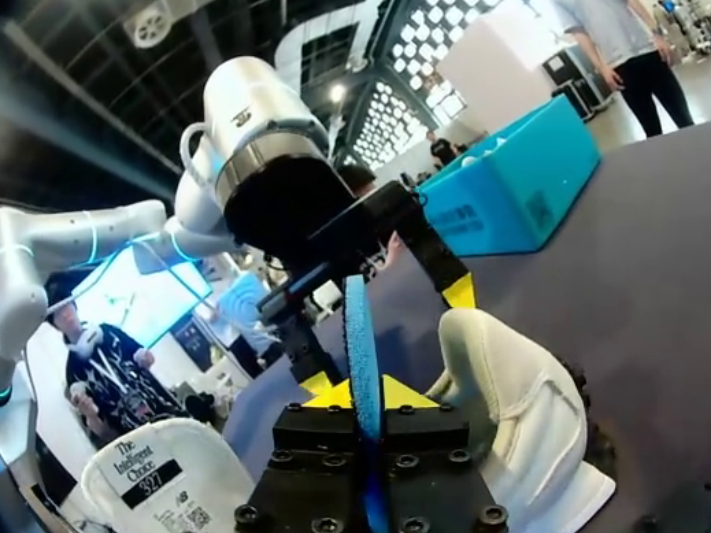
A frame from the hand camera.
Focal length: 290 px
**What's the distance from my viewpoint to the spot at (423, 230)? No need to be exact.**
17 cm

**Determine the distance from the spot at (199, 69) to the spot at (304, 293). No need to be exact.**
602 cm

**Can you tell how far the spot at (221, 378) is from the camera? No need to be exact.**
382 cm

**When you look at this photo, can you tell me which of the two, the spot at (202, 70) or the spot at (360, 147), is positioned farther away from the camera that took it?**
The spot at (360, 147)

